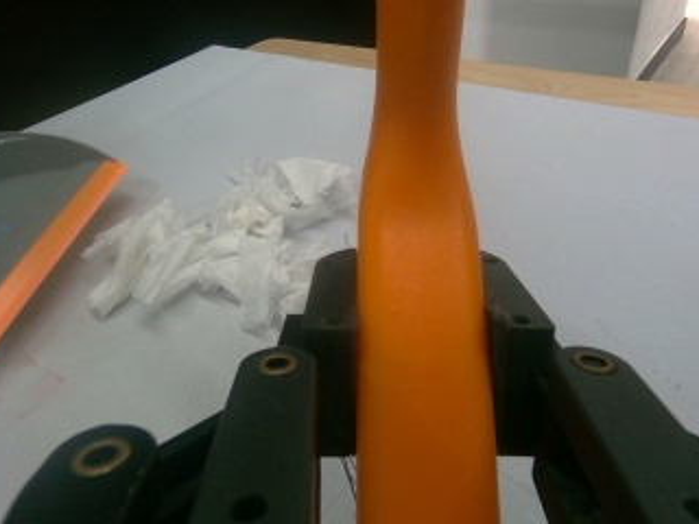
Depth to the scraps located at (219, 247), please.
About 10.8 in

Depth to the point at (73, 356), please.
About 10.0 in

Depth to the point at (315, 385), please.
About 2.6 in

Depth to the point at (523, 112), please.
About 14.7 in

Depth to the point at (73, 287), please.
About 11.8 in

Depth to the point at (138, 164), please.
About 16.4 in

